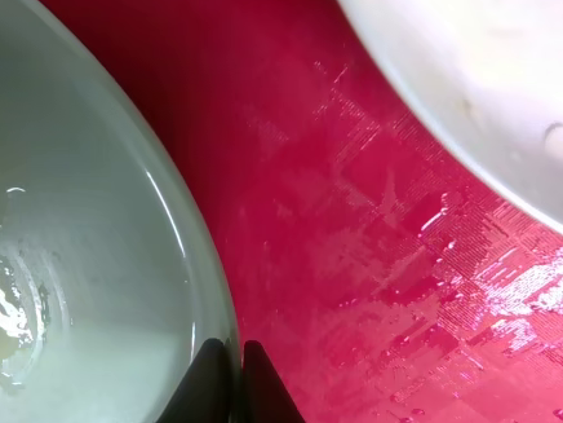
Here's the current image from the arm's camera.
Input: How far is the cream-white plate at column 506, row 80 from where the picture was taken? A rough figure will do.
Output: Depth: 8 cm.
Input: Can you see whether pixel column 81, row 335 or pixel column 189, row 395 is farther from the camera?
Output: The more distant is pixel column 81, row 335.
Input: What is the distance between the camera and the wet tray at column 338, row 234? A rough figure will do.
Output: Close to 9 cm.
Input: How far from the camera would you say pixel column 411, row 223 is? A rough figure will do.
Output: Its depth is about 9 cm.
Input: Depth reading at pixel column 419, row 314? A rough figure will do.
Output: 10 cm.
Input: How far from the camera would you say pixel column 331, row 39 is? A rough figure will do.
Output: 8 cm.
